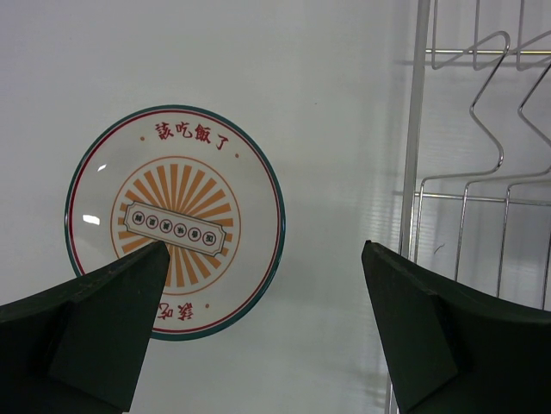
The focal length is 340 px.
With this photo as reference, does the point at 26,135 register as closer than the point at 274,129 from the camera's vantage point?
No

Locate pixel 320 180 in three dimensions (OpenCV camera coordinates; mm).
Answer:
(36, -22, 286)

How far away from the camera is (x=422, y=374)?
88 mm

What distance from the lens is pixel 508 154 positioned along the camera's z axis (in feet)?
0.865

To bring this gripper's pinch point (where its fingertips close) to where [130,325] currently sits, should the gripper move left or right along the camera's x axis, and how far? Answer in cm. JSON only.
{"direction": "left", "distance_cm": 4.2}

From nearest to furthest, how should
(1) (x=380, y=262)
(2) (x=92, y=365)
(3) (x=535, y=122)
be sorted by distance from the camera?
(2) (x=92, y=365) < (1) (x=380, y=262) < (3) (x=535, y=122)

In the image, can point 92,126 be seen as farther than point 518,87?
Yes

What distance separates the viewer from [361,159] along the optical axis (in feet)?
0.922

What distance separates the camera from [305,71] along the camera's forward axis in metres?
0.288

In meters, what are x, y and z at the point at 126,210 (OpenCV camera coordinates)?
(-0.139, 0.002, 0.307)

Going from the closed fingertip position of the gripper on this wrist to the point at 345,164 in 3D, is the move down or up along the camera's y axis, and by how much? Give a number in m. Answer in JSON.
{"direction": "up", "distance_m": 0.054}

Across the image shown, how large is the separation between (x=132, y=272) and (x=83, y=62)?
0.297 m

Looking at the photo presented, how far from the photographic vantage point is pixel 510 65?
10.38 inches

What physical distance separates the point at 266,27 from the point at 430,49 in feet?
0.455

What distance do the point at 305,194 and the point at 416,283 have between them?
0.652 ft

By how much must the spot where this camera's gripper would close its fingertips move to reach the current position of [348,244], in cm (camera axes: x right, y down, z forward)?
(6.5, 1.3, 13.4)

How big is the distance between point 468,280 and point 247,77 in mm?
251

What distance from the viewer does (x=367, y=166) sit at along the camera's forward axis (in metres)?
0.280

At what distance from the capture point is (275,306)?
0.293 metres

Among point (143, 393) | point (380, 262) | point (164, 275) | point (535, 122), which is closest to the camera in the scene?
point (380, 262)

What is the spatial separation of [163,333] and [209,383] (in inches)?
2.49

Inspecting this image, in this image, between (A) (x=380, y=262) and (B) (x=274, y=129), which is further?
(B) (x=274, y=129)

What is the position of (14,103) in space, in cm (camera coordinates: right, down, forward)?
(-26.3, -10.3, 33.2)

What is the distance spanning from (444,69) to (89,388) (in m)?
0.304

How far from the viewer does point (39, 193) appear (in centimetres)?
32.8

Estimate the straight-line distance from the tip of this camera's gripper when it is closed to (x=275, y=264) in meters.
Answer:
0.134

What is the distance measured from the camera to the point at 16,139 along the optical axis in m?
0.332
